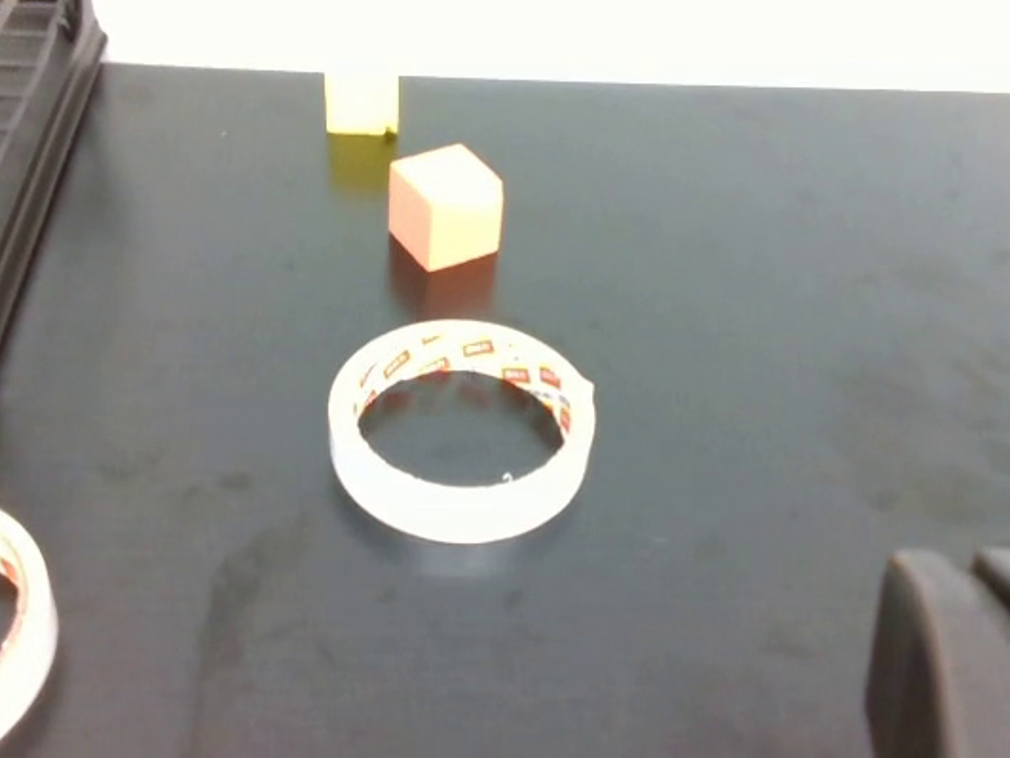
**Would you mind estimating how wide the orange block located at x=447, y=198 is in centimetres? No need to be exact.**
About 5 centimetres, judging by the image.

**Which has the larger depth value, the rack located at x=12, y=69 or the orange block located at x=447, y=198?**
The rack, by depth.

